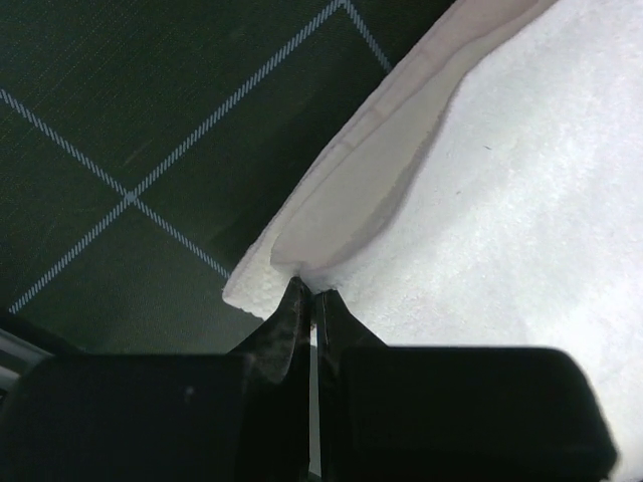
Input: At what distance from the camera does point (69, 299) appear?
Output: Approximately 16.5 cm.
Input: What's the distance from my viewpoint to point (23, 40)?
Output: Approximately 12.4 cm.
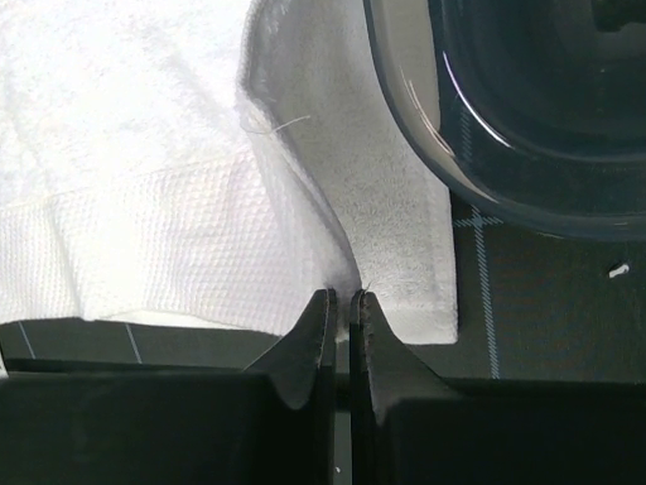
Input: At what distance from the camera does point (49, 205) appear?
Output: Approximately 28.8 cm.
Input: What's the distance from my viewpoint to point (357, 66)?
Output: Approximately 18.9 cm.
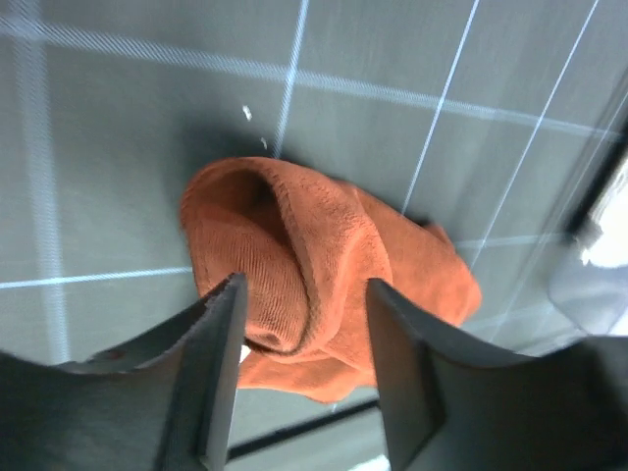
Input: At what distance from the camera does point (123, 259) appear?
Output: Approximately 19.6 cm.
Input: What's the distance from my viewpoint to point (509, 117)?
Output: Approximately 27.7 cm.
